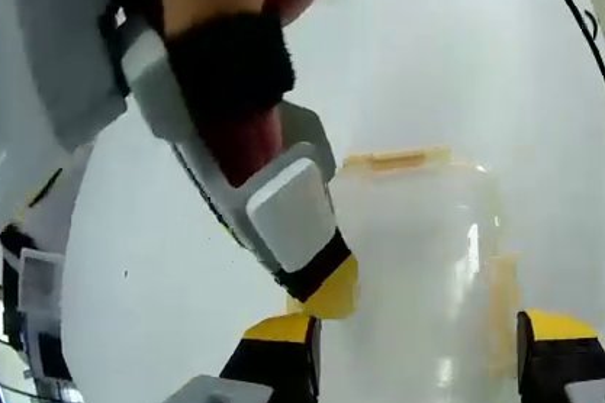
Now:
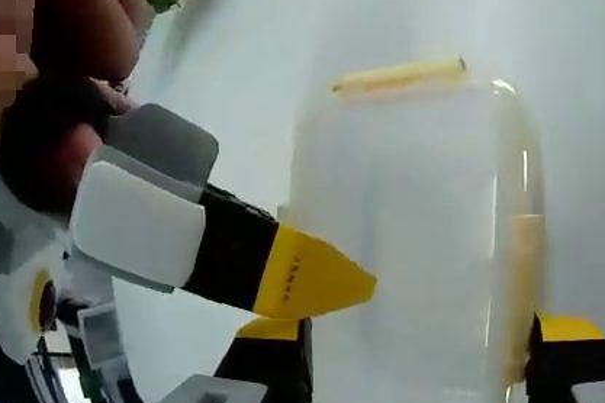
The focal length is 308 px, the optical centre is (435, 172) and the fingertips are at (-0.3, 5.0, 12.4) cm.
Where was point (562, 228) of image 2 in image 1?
[528, 295]
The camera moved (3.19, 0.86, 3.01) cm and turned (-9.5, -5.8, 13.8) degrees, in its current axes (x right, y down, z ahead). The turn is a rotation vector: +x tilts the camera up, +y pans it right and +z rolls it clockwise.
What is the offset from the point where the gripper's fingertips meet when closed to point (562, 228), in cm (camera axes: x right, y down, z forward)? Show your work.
Match in image 1: (528, 295)
Lens distortion: too large to triangulate
Depth by eye ≈ 16.0 cm
Right of the camera ≈ 7.1 cm
Down from the camera ≈ 3.1 cm
From the fingertips = (right, down, depth) - fingertips = (7.1, 3.1, 16.0) - (-0.3, 5.0, 12.4) = (7.4, -1.9, 3.6) cm
Would closing now pinch that exact spot? no
